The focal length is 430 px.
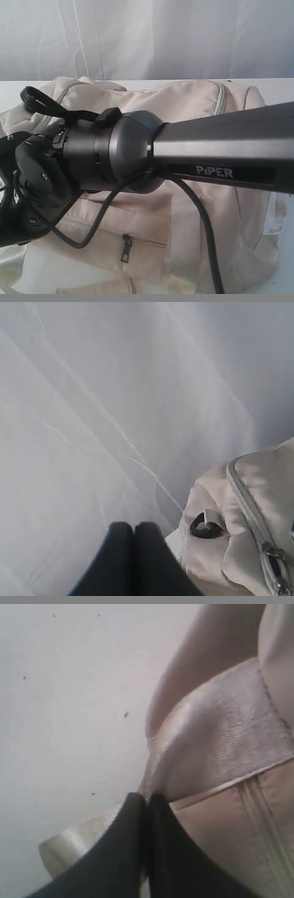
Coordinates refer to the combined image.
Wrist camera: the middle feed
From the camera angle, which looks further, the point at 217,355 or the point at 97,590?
the point at 217,355

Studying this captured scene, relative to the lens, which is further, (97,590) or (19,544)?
(19,544)

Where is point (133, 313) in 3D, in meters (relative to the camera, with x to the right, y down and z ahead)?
(-0.025, -0.244, 0.776)

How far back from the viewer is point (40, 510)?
0.796 m

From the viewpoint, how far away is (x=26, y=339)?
73.1 cm

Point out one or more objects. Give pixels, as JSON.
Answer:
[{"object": "black D-ring", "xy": [205, 526]}]

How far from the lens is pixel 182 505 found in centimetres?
87.6

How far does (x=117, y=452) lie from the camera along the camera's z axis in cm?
82.1

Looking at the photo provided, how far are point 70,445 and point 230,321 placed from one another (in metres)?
0.374

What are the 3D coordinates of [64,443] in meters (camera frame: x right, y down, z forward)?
(-0.151, -0.010, 0.787)

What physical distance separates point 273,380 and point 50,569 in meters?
0.556

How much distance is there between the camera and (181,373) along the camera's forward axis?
81.7 centimetres

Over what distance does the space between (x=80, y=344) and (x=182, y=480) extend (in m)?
0.328

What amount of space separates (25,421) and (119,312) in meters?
0.258

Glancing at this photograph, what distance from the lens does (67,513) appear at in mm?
814

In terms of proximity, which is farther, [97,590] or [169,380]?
[169,380]

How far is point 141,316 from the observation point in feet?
2.559

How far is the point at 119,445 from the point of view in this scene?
820 mm
